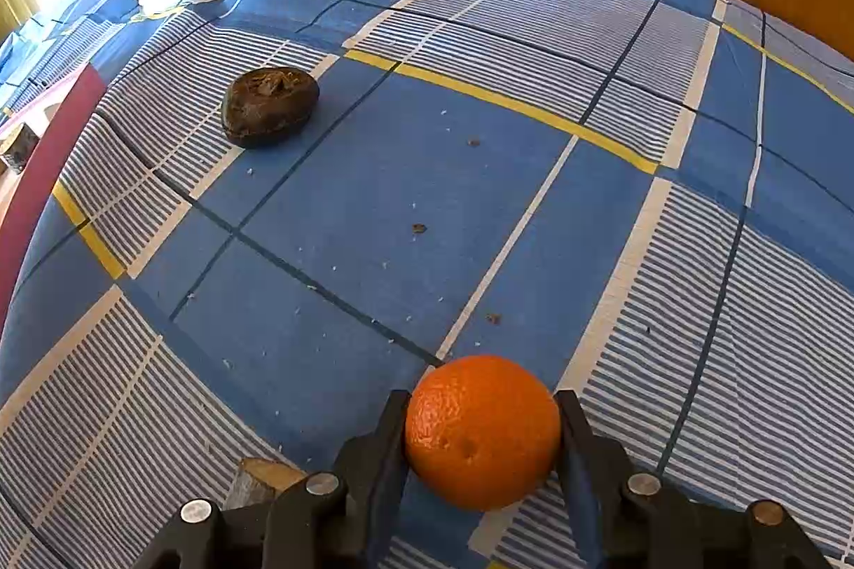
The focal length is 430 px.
Measured across, the orange @ (480, 422) comes to 3.7 cm.
The z-distance from the camera to the orange @ (480, 422) is 9.0 cm.
